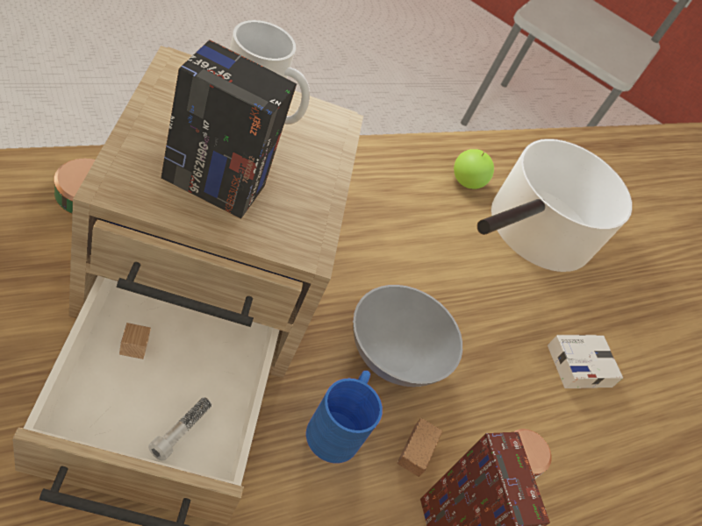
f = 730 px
Edge to edge, how wide is the box at x=584, y=361? Report lengths in centimetres. Tell me briefly.
Approximately 9.3 cm.

From this photo, how wide is the pot at x=567, y=192? Report lengths in centimetres. Tell me briefly.
Close to 18.6 cm.

How far off is the pot at x=567, y=192 from whoever took this picture? Report lengths in centimetres. Tell me briefly.
It's 131.8 cm away.

Depth to the bowl at x=406, y=336, please. Report lengths in centimetres. Tell me briefly.
Approximately 102.3 cm.

Please tell me the depth of the bolt at x=178, y=430 as seen from the camera. Report lengths in centimetres. Tell me briefly.
79.7 cm from the camera.

